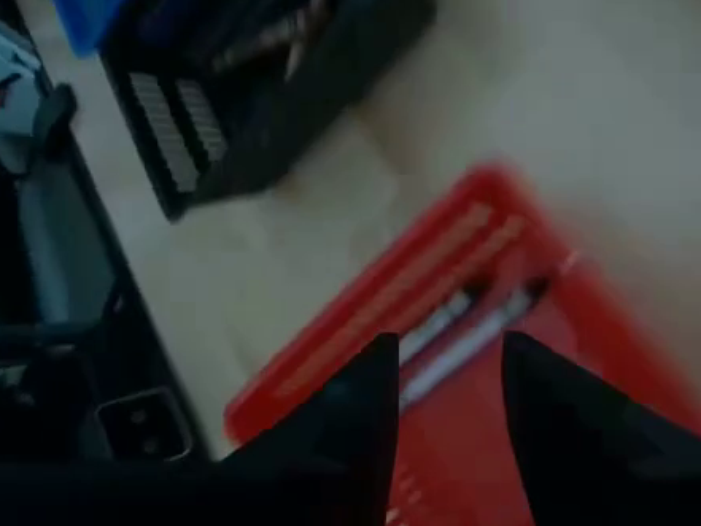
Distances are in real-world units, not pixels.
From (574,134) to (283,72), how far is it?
0.151 m

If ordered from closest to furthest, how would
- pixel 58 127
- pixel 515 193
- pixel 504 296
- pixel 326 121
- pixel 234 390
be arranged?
pixel 515 193 < pixel 504 296 < pixel 326 121 < pixel 234 390 < pixel 58 127

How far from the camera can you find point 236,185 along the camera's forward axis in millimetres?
245

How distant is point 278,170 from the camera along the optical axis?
0.257m

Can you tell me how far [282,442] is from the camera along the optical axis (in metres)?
0.062

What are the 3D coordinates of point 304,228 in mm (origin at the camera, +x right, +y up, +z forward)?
(-22, 17, 259)

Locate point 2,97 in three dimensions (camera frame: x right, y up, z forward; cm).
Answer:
(-29.1, 13.9, 46.3)

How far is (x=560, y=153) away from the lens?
18.0cm

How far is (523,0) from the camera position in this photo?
0.613ft

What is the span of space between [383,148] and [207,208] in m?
0.125

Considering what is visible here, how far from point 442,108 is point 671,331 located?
0.120m

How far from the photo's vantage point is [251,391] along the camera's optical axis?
200 mm

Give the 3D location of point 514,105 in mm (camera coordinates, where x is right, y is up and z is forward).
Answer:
(62, 60, 190)

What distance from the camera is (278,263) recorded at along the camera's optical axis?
27.1 cm

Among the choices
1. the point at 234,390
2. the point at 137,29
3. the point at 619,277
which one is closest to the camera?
the point at 619,277

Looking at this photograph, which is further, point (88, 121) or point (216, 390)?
point (88, 121)

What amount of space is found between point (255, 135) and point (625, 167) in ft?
0.467

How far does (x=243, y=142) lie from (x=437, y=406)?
0.441 feet

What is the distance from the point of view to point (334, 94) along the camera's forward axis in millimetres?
224

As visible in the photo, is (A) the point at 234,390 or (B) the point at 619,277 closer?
(B) the point at 619,277

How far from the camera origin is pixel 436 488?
8.31 inches
